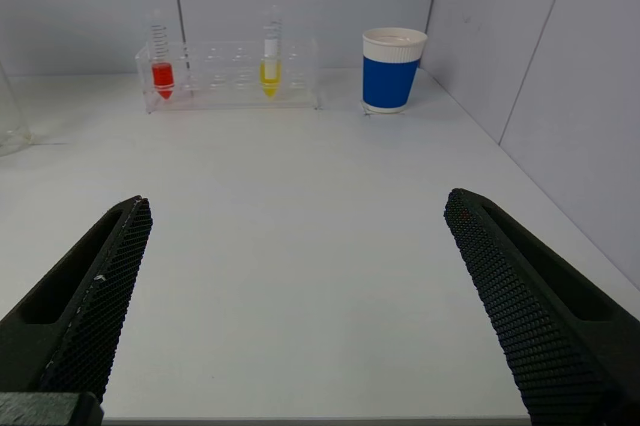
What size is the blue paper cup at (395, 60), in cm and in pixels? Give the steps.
True size ~ 10.9 cm
Endpoints: (395, 27), (395, 112)
Size in pixels = 112 - 27 = 85 px
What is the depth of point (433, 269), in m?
0.29
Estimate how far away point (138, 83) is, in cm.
63.4
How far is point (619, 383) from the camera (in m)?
0.06
